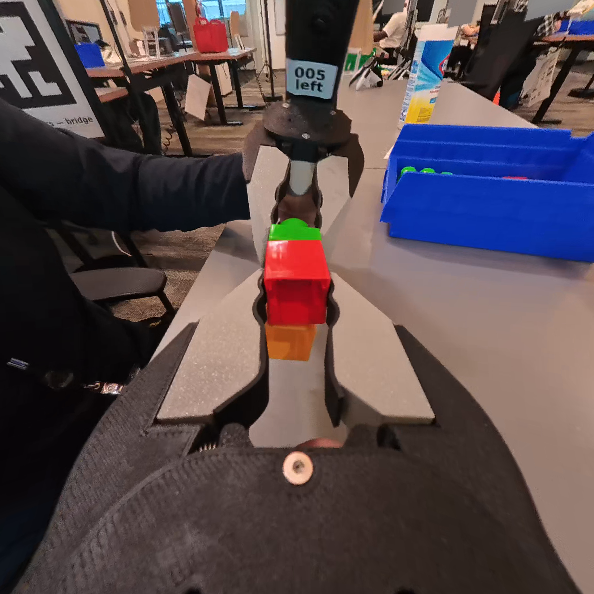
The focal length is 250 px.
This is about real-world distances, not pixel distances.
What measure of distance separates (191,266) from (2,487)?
1388 millimetres

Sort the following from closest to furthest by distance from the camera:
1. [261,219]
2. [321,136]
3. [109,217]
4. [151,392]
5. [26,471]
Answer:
[151,392] < [261,219] < [321,136] < [26,471] < [109,217]

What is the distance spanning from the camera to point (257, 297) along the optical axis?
0.109m

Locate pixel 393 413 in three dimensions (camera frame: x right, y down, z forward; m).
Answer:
(0.025, 0.030, 0.064)

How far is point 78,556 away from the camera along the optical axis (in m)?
0.039

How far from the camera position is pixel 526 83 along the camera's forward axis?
327.8 cm

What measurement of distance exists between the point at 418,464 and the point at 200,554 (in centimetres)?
4.2

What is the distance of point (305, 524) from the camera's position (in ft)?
0.139

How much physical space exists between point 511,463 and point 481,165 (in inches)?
21.55

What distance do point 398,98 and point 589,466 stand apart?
1.302 metres

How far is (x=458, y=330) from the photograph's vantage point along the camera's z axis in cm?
26.7

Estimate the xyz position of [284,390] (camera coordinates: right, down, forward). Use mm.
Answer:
(-11, 87, 230)

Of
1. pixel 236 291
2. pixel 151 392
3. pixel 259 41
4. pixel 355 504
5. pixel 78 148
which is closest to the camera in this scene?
pixel 355 504

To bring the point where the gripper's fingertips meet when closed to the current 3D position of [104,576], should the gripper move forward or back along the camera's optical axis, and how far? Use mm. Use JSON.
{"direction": "back", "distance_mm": 115}

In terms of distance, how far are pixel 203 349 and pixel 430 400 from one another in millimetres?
69

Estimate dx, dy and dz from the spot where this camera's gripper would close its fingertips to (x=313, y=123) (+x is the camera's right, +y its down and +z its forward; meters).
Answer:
(0.014, -0.128, 0.053)

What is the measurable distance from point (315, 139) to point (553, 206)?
0.971ft

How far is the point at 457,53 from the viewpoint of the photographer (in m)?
4.274

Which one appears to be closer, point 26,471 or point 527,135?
point 26,471

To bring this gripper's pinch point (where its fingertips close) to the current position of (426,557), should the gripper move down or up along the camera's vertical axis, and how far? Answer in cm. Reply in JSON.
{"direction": "down", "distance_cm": 5.6}

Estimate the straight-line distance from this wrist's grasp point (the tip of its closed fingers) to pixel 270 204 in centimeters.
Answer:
5.7

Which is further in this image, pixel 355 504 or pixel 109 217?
pixel 109 217

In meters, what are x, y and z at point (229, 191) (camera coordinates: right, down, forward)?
(-0.090, -0.140, 0.331)

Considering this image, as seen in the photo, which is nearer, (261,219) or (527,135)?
(261,219)

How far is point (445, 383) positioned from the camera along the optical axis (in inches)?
2.82

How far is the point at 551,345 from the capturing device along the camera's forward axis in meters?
0.252

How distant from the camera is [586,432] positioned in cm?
19.9
